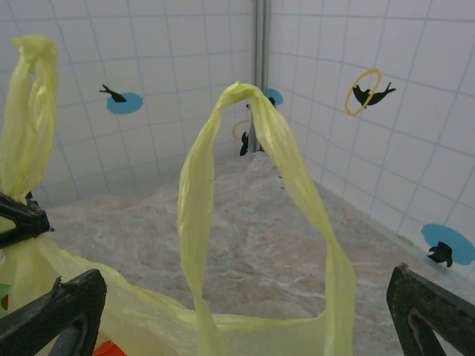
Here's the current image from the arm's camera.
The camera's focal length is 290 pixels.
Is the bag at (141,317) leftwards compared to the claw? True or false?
true
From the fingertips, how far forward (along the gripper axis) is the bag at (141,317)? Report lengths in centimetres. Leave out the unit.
6.7
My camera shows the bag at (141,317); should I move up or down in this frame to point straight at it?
down
